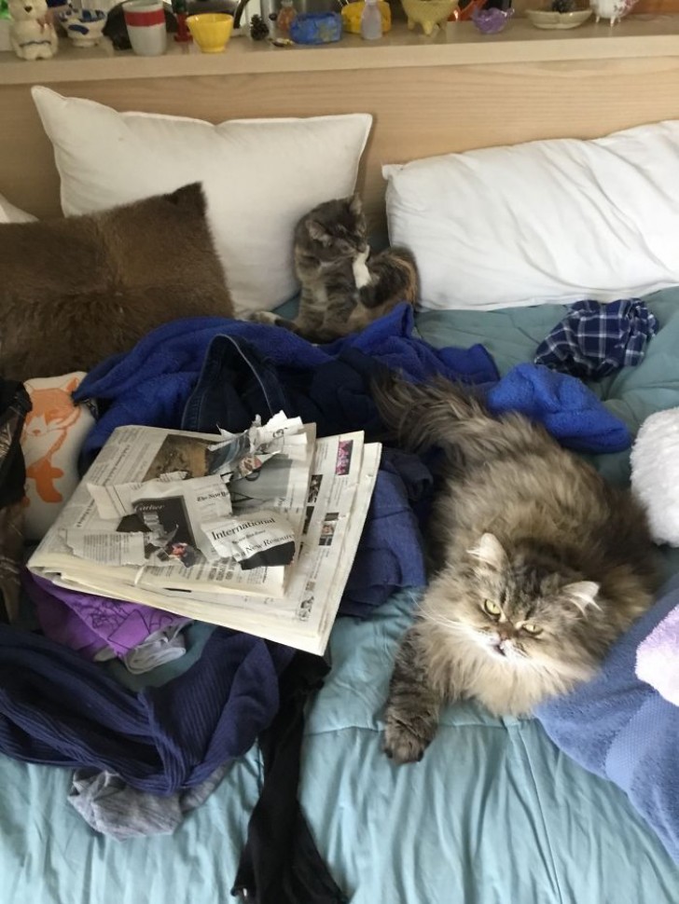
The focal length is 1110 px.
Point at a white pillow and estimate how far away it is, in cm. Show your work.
Pixel: (225, 167)
Edge pixels: (48, 136), (351, 192)
Size in pixels = √((351 - 48)² + (192 - 136)²) = 308 px
True size ≈ 47.1 cm
Depth = focal length × true size / size in pixels = 1110 × 47.1 / 308 = 169.7 cm
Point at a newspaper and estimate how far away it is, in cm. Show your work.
Pixel: (260, 498)
Edge pixels: (39, 545), (361, 528)
Size in pixels = √((361 - 39)² + (545 - 528)²) = 322 px
True size ≈ 37.2 cm
Depth = focal length × true size / size in pixels = 1110 × 37.2 / 322 = 128.2 cm
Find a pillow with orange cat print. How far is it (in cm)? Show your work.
Pixel: (51, 449)
Edge pixels: (40, 539), (61, 376)
Size in pixels = √((61 - 40)² + (539 - 376)²) = 164 px
True size ≈ 20.4 cm
Depth = focal length × true size / size in pixels = 1110 × 20.4 / 164 = 138.1 cm
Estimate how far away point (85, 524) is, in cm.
127.0
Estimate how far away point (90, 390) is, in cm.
142.7
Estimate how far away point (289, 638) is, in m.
1.189
